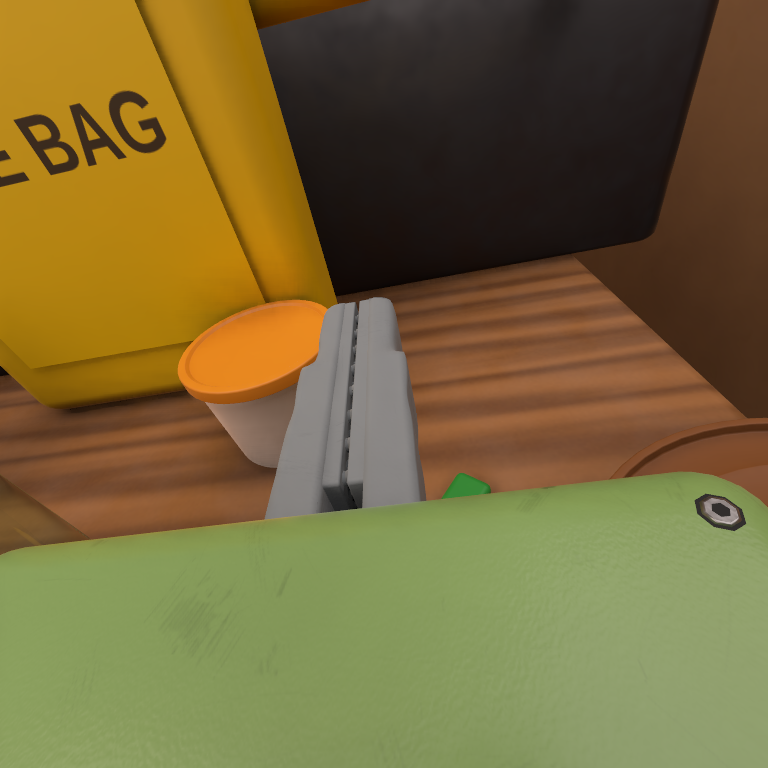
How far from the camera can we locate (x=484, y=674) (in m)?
0.034

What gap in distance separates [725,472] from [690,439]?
0.017 metres

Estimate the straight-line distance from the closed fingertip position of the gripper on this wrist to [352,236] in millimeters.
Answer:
291

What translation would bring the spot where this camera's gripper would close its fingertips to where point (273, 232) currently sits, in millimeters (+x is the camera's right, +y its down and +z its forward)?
(-68, -72, 111)

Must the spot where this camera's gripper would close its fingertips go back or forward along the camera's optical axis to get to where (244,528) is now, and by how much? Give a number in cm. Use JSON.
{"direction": "back", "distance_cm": 9.1}

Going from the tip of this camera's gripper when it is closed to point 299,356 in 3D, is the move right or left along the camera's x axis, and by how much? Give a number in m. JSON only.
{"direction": "left", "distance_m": 0.044}

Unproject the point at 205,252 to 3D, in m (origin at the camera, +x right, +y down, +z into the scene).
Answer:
(-0.123, -0.091, 0.258)

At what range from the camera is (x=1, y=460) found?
0.329 m

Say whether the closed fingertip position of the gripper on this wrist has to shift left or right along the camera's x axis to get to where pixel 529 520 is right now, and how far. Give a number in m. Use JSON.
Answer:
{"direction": "right", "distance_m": 0.024}

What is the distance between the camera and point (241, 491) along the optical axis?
254mm

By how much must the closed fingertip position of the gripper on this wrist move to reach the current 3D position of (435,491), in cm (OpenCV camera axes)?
(3.8, 9.6, 8.4)

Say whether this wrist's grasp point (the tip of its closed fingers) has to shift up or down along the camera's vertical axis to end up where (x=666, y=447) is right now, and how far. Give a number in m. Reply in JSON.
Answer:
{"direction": "down", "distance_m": 0.058}

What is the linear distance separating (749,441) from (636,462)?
0.160 feet

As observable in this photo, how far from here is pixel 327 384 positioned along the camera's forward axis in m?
0.090

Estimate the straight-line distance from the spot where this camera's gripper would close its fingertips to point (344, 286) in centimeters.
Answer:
31.1

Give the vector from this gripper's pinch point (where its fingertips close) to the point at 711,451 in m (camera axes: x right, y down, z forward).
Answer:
(0.142, 0.059, 0.011)

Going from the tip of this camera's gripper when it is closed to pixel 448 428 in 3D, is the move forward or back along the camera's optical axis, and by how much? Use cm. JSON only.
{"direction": "forward", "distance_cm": 12.0}

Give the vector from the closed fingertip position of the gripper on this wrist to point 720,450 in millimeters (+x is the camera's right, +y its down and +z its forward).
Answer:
(145, 58, 10)

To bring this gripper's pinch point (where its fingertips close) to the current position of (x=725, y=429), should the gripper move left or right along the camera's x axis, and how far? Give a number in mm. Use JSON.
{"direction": "right", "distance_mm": 150}
